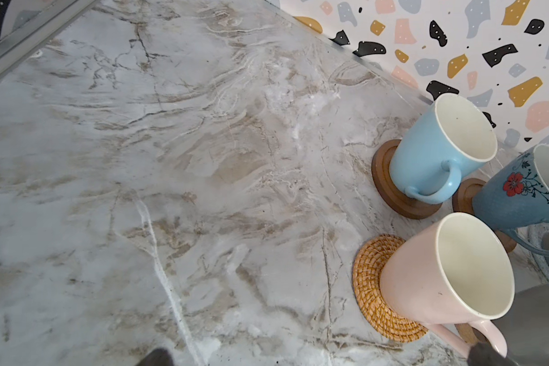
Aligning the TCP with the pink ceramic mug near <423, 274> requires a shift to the right.
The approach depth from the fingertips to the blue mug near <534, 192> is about 239 millimetres.
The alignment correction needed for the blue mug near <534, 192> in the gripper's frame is 242 millimetres right and 66 millimetres down.
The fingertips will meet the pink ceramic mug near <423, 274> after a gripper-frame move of 84 millimetres right, 77 millimetres down and 125 millimetres forward.
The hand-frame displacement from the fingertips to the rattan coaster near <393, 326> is 76 millimetres right, 164 millimetres down and 152 millimetres forward.
